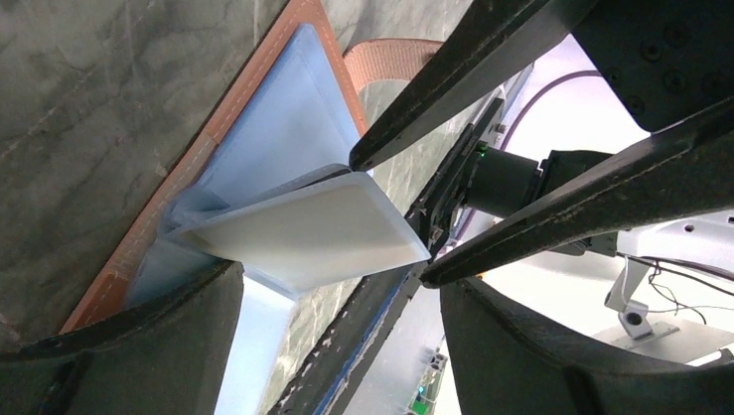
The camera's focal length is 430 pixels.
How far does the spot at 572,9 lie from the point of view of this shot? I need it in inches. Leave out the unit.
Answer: 3.8
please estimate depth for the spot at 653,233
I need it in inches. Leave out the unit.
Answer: 12.8
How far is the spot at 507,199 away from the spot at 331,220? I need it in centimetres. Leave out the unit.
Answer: 30.8
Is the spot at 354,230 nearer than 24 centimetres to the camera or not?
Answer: Yes
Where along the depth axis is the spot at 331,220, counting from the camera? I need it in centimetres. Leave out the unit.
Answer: 12.1
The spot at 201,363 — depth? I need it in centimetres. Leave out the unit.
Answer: 10.9
